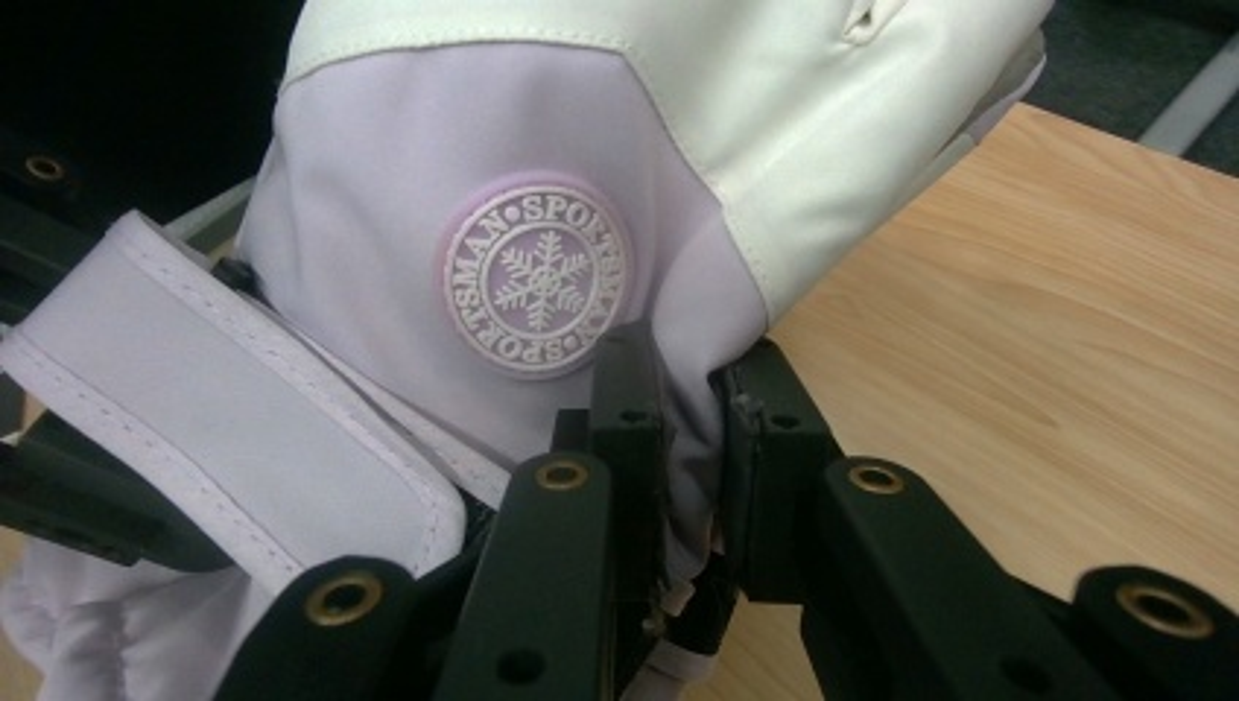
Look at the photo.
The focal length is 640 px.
Prompt: Suppose the image were accidentally flipped horizontally. Would the round snowflake badge then show up to the left or right of the glove?
Response: right

Prompt: Measuring each object's horizontal distance from the right edge of the image, which is farther, the round snowflake badge or the glove?
Response: the round snowflake badge

Prompt: Reading the photo row by row from the top, which of the round snowflake badge or the glove would you reach first?
Response: the glove

